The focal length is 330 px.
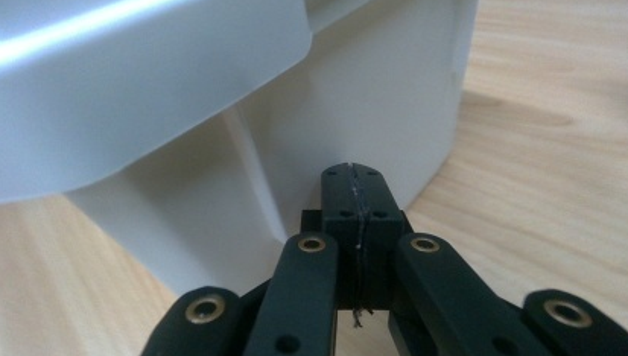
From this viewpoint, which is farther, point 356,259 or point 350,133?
point 350,133

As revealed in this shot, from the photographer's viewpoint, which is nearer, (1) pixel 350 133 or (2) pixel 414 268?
(2) pixel 414 268

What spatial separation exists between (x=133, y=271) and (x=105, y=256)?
2.6cm

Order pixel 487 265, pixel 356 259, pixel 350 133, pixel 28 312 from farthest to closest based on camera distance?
pixel 28 312
pixel 487 265
pixel 350 133
pixel 356 259

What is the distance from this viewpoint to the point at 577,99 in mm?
216

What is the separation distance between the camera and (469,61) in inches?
10.74

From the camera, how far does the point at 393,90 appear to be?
0.11 m

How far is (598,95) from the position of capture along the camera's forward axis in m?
0.21

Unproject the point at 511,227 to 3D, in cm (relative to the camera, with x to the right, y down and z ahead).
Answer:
(9.6, 2.4, 15.8)

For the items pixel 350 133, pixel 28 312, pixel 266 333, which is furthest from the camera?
pixel 28 312

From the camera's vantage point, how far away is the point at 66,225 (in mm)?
216

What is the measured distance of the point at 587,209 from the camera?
0.519 feet

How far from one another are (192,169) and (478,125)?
20.0 cm

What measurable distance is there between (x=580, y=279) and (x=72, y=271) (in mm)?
254

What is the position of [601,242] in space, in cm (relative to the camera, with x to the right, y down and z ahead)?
(12.8, 2.9, 14.5)

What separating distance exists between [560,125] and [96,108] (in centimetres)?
24.1

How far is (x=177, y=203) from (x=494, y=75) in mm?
262

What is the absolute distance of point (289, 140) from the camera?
3.30 inches

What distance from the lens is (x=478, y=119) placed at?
219 millimetres

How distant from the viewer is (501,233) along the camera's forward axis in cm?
15.7

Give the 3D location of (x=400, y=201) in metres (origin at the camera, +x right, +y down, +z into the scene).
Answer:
(0.044, 0.012, 0.169)

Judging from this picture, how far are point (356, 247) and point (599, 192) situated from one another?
15.8 cm

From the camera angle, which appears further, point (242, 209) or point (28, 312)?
point (28, 312)
